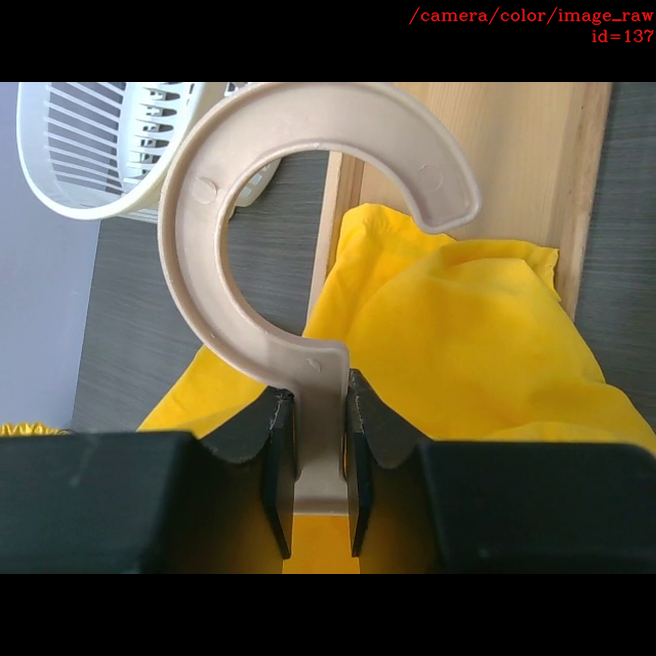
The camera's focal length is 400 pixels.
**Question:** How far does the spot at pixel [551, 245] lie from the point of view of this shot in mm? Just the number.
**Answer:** 342

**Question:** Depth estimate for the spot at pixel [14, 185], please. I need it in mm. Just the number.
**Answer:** 643

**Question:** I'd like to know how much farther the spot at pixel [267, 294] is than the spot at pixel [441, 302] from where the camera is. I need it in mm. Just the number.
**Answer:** 187

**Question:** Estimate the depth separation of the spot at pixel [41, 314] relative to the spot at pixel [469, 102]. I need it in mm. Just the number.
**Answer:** 320

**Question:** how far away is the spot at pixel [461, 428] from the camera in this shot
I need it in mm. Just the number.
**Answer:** 325

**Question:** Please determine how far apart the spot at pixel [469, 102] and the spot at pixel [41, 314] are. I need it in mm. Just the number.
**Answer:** 747

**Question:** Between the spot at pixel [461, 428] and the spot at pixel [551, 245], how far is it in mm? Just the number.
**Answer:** 175

